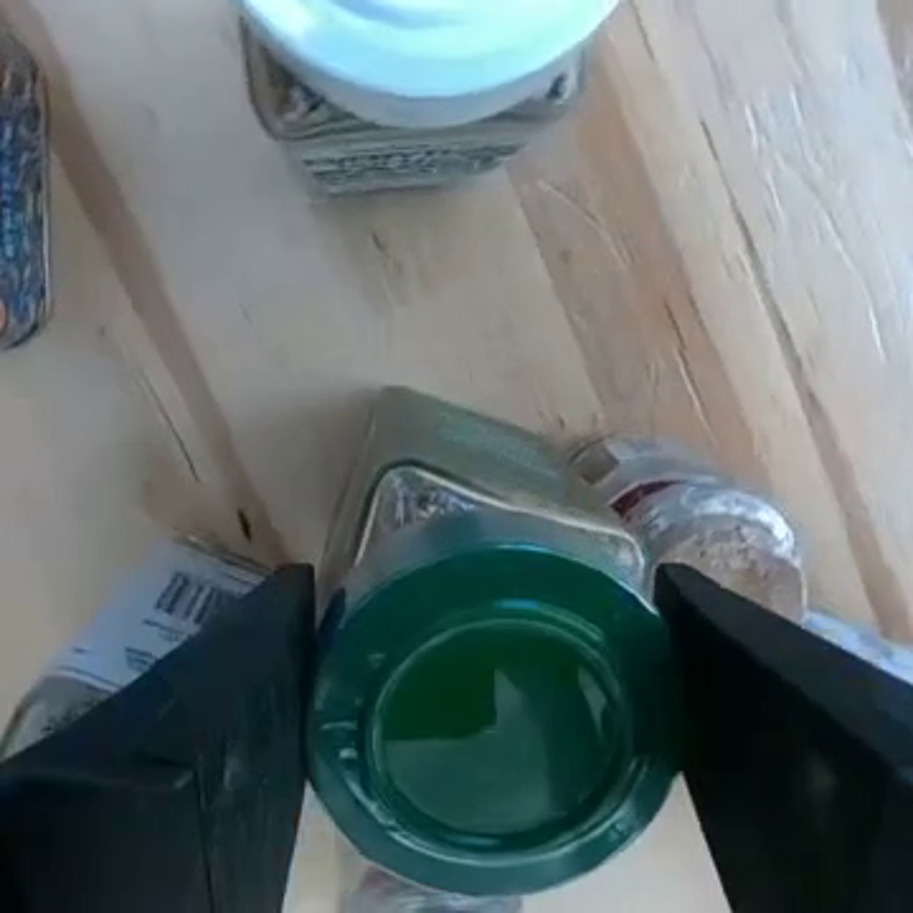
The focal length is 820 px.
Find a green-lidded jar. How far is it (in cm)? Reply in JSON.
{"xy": [493, 724], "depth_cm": 9.0}
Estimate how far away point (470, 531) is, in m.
0.09
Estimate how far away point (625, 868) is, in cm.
22.8
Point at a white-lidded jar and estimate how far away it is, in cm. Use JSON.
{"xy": [427, 64], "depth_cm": 7.6}
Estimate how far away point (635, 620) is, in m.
0.09
